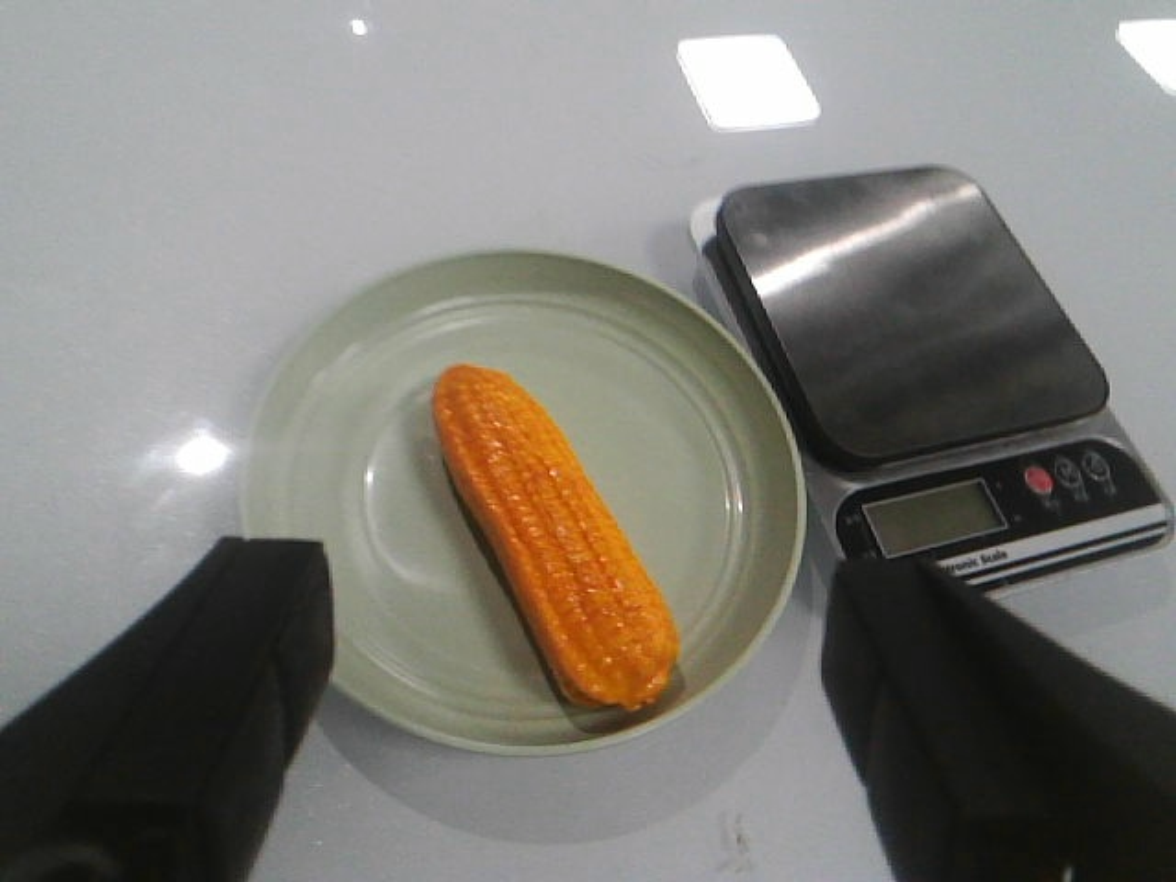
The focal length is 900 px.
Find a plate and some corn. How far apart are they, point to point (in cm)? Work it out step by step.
Plate: pixel (717, 441), depth ≈ 35.9 cm
Corn: pixel (550, 531), depth ≈ 28.9 cm
Offset across the image ≈ 6.9 cm
Depth offset = 35.9 - 28.9 = 7.0 cm
Total distance = √(offset across the image² + depth offset²) = √(6.9² + 7.0²) = 9.8 cm
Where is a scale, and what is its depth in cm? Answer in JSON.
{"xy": [928, 342], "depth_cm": 36.9}
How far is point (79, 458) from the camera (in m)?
0.324
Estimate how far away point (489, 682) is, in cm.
29.7
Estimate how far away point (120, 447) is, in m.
0.329
